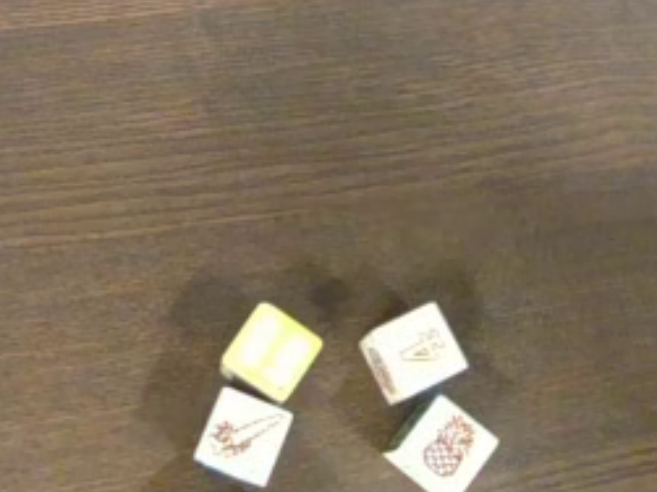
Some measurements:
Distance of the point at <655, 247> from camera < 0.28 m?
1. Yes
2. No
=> 2
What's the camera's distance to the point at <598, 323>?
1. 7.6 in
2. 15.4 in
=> 2
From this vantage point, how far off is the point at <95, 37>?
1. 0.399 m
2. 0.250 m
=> 1
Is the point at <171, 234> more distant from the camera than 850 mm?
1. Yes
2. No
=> 2
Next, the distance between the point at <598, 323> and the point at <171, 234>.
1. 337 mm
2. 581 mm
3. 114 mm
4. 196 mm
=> 4
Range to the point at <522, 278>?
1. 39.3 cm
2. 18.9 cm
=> 1
